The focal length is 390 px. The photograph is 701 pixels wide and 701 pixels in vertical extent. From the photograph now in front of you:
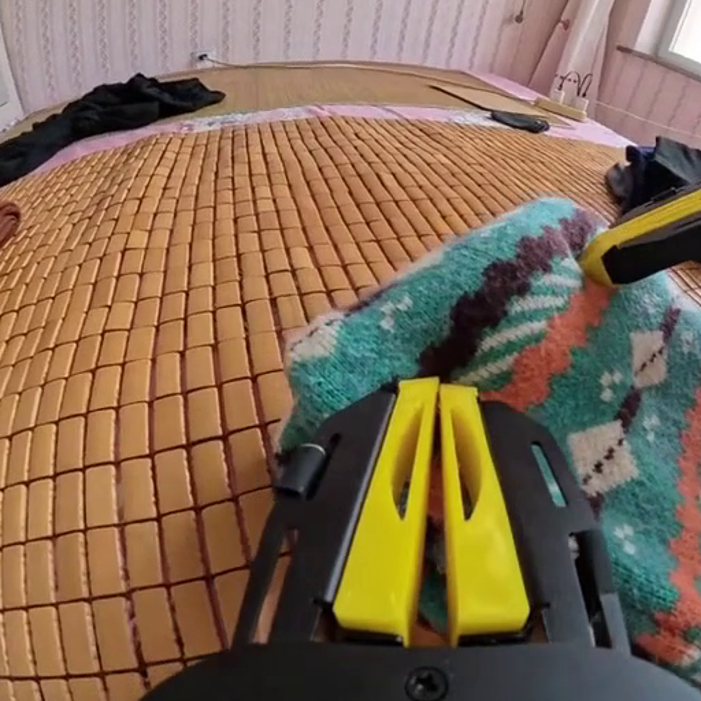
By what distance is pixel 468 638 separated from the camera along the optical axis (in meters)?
0.05

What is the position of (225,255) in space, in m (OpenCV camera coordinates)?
(-0.128, -0.095, 0.381)

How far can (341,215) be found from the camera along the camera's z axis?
1.467 ft

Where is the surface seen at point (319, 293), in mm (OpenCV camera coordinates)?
(-28, -49, 339)

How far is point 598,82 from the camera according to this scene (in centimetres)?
145.7

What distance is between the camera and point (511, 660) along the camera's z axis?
1.64 inches

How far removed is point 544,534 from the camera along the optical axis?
2.55 inches

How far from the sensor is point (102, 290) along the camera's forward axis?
340 millimetres

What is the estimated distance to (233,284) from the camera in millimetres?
347

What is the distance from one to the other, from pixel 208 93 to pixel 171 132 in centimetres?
29.6

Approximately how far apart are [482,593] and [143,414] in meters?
0.25

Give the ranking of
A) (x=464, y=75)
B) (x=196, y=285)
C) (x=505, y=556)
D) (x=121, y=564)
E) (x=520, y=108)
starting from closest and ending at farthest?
(x=505, y=556) < (x=121, y=564) < (x=196, y=285) < (x=520, y=108) < (x=464, y=75)

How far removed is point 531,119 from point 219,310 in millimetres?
994

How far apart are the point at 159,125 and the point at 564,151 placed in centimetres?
92.7

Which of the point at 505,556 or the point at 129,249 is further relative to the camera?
the point at 129,249

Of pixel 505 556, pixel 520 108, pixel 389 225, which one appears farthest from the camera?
pixel 520 108

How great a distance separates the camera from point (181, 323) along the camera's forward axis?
31.1 centimetres

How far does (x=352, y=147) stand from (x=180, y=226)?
32.8 centimetres

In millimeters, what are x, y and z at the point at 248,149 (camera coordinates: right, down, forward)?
(-180, -327, 595)

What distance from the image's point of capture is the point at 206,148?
0.63m

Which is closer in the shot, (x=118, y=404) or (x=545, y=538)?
(x=545, y=538)

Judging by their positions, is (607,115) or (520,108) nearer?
(520,108)

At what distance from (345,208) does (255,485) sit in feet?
1.14
